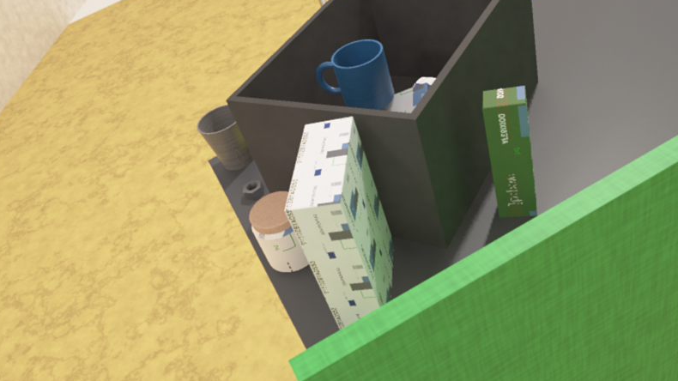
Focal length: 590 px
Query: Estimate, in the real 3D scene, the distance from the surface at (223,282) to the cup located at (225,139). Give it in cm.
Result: Approx. 113.7 cm
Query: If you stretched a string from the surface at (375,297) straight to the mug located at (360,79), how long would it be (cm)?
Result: Approx. 33.0 cm
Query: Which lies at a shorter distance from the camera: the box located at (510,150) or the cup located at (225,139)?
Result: The box
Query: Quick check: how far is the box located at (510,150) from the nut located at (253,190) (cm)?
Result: Approx. 44.5 cm
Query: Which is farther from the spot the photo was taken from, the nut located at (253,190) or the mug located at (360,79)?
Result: The nut
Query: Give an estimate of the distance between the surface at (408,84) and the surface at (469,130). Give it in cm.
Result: Approx. 35.1 cm
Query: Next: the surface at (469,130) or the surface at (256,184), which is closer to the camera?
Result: The surface at (469,130)
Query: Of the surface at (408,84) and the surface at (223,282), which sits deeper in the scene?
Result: The surface at (223,282)
